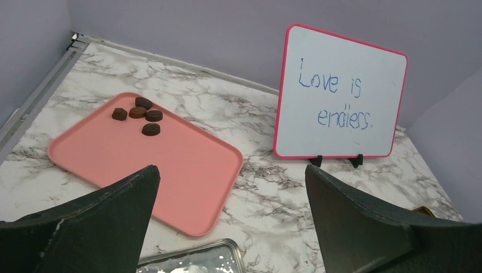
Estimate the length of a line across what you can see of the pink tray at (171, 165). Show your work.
Real size ≈ 31.1 cm
Opposite edges: (80, 120), (226, 199)
Size in pixels = √((226 − 80)² + (199 − 120)²) = 166 px
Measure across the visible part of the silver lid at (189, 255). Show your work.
Real size ≈ 14.1 cm
Opposite edges: (151, 255), (240, 255)
Size in pixels = 240 − 151 = 89 px
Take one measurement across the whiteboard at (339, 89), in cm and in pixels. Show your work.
Real size ≈ 29.8 cm
Opposite edges: (327, 157), (349, 38)
Size in pixels = √((349 − 327)² + (157 − 38)²) = 121 px
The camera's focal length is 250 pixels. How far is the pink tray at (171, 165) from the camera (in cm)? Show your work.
Depth = focal length × real size ÷ size in pixels = 250 × 31.1 ÷ 166 = 46.8 cm
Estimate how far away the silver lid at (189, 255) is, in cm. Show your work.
Depth = focal length × real size ÷ size in pixels = 250 × 14.1 ÷ 89 = 39.6 cm
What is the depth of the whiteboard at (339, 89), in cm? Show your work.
Depth = focal length × real size ÷ size in pixels = 250 × 29.8 ÷ 121 = 61.6 cm
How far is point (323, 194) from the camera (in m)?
0.118
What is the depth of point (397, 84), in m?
0.697
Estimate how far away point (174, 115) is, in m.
0.547
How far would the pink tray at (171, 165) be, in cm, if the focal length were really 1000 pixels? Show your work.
Depth = focal length × real size ÷ size in pixels = 1000 × 31.1 ÷ 166 = 187.3 cm
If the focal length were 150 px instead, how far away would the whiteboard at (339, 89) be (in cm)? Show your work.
Depth = focal length × real size ÷ size in pixels = 150 × 29.8 ÷ 121 = 36.9 cm
